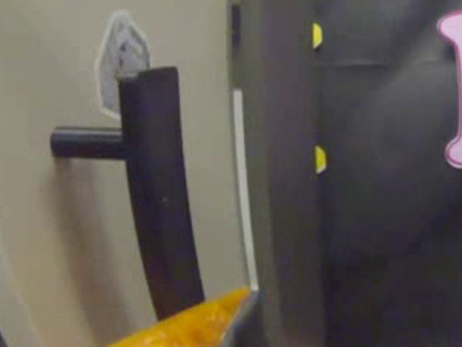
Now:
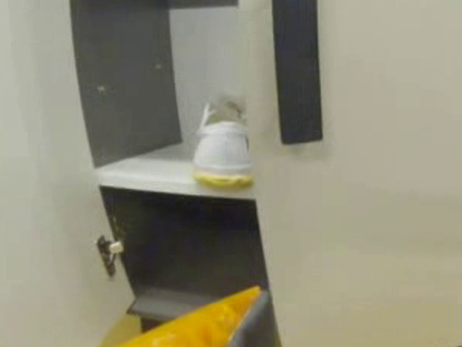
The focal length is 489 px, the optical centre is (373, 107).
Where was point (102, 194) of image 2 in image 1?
out of view
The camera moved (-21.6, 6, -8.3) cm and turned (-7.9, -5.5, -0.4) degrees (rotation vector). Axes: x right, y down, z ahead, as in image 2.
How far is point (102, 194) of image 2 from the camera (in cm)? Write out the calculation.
Same point in image 1: out of view, so can't triangulate
Depth ≈ 53.2 cm
